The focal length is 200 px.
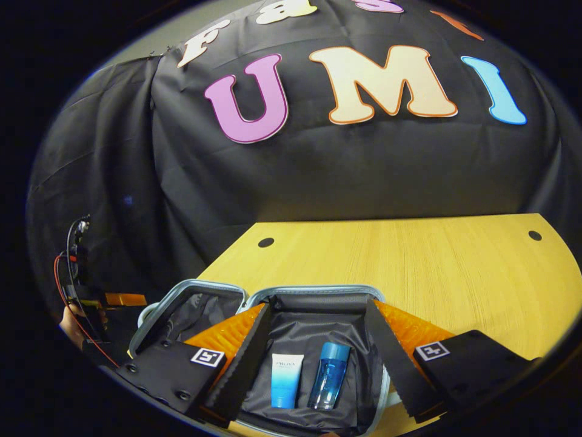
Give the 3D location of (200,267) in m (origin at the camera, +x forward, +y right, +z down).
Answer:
(0.953, -0.505, 0.299)

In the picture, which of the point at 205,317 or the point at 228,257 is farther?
the point at 228,257

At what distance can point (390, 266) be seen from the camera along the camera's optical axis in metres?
0.40

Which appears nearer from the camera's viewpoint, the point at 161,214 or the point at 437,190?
the point at 437,190

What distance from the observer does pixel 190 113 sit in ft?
1.90

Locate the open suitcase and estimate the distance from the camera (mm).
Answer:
(316, 331), 282 mm

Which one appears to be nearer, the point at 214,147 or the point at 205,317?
the point at 205,317

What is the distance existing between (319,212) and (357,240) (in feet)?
0.56

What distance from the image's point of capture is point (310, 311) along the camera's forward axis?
0.32 metres

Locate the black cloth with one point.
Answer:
(322, 164)

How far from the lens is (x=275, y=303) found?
342 millimetres

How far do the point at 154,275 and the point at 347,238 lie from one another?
912 millimetres

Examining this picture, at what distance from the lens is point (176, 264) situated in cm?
82.9

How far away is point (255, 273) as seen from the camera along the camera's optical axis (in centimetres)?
50.5

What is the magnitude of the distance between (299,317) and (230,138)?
624 millimetres

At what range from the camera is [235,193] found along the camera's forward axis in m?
0.71

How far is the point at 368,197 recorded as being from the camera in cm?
55.4

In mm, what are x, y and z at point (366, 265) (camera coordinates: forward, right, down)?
(433, 182, 130)

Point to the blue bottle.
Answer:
(328, 375)

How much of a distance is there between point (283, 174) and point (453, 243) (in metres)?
0.56
